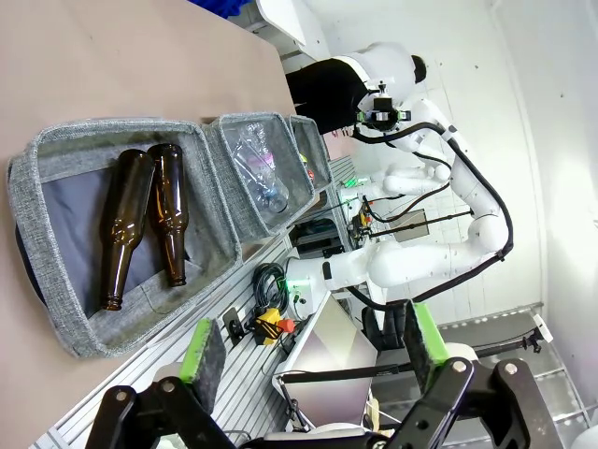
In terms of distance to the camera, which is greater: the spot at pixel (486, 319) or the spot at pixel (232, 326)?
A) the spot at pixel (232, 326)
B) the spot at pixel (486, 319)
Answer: B
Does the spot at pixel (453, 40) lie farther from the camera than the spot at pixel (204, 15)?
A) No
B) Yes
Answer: B
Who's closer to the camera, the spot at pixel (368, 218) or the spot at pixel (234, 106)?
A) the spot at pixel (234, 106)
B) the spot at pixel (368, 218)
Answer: A
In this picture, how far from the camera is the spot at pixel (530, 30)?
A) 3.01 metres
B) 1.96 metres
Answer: B
